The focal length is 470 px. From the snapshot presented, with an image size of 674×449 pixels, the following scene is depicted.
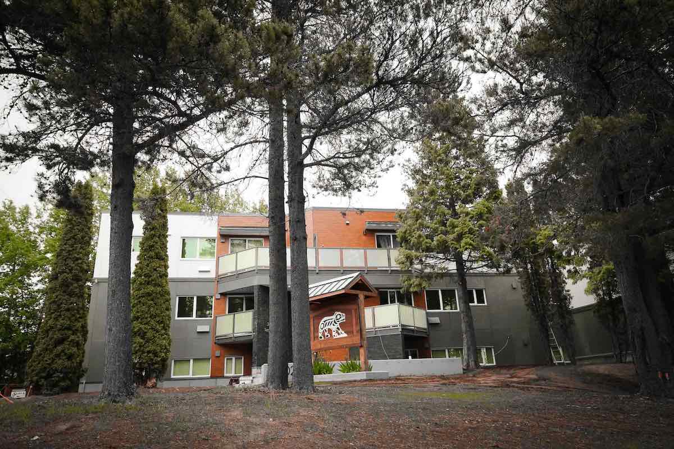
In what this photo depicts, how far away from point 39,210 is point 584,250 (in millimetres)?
30709

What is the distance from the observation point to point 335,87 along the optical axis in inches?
323

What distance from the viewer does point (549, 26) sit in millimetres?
9617

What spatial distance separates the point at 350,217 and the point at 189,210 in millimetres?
14966

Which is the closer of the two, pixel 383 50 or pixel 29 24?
pixel 29 24

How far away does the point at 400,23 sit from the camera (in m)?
9.20

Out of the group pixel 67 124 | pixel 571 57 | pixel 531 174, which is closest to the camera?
pixel 67 124

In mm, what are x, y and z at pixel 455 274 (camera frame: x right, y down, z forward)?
(5696, 2422, 22844)

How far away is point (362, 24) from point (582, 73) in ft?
15.3

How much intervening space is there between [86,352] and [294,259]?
15.4 meters

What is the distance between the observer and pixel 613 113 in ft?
33.2

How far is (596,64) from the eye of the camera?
9.53 meters

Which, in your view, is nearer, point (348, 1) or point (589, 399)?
point (348, 1)

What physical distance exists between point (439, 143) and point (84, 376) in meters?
18.3

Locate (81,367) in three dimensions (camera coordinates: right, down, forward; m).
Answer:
(-10.47, 5.89, 19.45)

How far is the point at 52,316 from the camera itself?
19219 mm

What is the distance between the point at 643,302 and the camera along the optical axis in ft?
35.4

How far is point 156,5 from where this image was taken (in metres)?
5.50

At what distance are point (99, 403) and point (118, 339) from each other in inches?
38.6

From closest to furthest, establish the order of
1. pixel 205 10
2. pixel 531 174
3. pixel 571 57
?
1. pixel 205 10
2. pixel 571 57
3. pixel 531 174

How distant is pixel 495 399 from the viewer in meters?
10.1

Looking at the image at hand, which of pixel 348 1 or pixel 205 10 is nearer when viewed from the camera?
pixel 205 10

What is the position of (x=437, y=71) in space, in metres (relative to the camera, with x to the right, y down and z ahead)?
(2.07, -3.17, 9.80)
